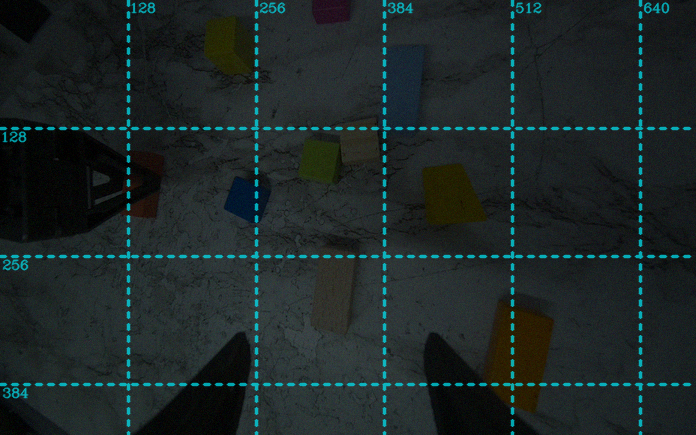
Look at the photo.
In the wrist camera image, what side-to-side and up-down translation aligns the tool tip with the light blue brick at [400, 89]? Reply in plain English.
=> Lining up the fingers on the light blue brick at [400, 89] means moving them 5 centimetres right and 8 centimetres up.
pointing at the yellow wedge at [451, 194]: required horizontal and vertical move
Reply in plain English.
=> To center the yellow wedge at [451, 194] on the tool axis, the gripper moves 8 centimetres right and 2 centimetres up.
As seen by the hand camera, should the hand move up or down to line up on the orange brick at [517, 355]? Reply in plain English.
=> To aim directly at the orange brick at [517, 355], the end effector must shift, in its own camera frame, down.
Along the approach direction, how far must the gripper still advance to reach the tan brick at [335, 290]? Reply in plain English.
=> The forward distance from the fingertips along the gripper's axis to the tan brick at [335, 290] is 8 centimetres.
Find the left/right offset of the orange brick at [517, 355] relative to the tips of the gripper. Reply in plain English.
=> The horizontal offset in the image from the tool tip to the orange brick at [517, 355] is 12 centimetres right.
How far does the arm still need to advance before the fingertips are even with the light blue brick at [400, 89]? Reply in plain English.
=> The along-axis distance from the fingertips to the light blue brick at [400, 89] works out to 14 centimetres.
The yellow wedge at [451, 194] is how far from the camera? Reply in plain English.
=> The yellow wedge at [451, 194] sits 16 centimetres from the camera.
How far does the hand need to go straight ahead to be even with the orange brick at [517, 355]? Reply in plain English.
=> Looking down the gripper's axis, the fingertips are behind the orange brick at [517, 355] by 4 centimetres.
